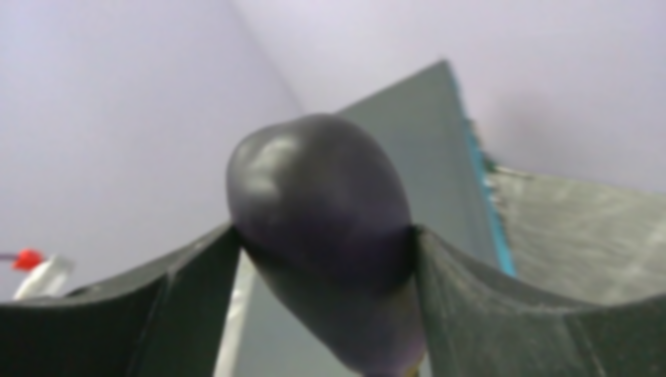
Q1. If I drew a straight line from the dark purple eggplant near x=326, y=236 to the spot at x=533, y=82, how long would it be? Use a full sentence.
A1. The estimated distance from the spot at x=533, y=82 to the dark purple eggplant near x=326, y=236 is 56.3 cm.

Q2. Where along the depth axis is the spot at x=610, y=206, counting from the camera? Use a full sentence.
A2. The estimated depth of the spot at x=610, y=206 from the camera is 57.8 cm.

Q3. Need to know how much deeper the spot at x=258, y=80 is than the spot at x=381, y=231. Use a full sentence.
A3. How much farther the spot at x=258, y=80 is than the spot at x=381, y=231 from the camera: 77.5 cm.

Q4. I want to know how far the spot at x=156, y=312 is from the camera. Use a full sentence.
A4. The picture puts the spot at x=156, y=312 at a depth of 7.9 cm.

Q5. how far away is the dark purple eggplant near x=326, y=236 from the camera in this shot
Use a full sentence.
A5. From the viewpoint of this photo, the dark purple eggplant near x=326, y=236 is 11.2 cm away.

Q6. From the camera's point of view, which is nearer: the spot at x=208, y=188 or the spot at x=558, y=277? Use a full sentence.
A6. Of the spot at x=208, y=188 and the spot at x=558, y=277, the shallower in depth is the spot at x=558, y=277.

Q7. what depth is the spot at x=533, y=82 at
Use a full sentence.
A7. The distance from the camera to the spot at x=533, y=82 is 54.0 cm.

